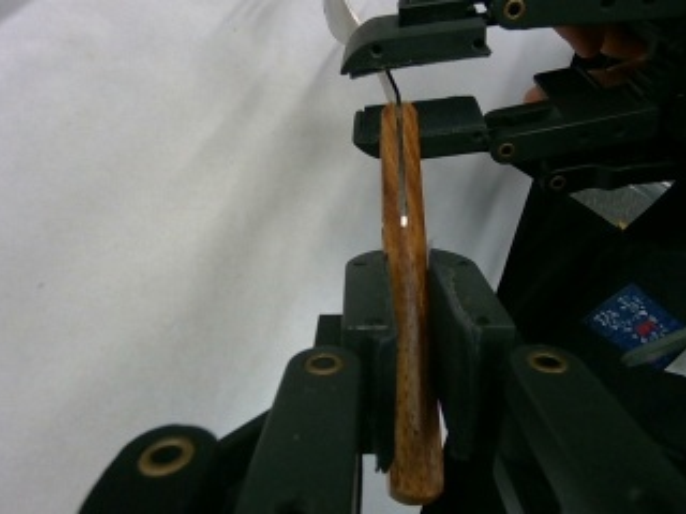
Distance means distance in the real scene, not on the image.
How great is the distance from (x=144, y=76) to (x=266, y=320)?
0.359ft

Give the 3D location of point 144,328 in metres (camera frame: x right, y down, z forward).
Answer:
(-0.064, 0.023, 0.154)

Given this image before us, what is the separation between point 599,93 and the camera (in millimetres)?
144

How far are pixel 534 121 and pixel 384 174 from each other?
2.79 inches

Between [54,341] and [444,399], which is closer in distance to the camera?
[444,399]

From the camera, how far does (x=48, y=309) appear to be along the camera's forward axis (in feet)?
0.49

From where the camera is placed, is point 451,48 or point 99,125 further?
point 99,125

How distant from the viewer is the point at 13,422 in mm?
136

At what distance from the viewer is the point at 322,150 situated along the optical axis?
0.20 meters

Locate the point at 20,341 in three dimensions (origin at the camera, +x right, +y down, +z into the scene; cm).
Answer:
(-9.6, 2.5, 14.4)

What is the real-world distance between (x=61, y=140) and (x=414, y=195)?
138mm

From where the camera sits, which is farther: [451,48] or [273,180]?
[273,180]

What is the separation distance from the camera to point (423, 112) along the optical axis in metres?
0.15

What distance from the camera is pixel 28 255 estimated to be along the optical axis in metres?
0.15

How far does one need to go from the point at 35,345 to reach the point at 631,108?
19.4 cm

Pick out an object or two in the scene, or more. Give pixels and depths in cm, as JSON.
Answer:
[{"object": "fork", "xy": [406, 266], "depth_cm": 9.1}]

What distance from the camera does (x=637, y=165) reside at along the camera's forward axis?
0.14 metres

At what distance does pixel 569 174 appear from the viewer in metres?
0.15
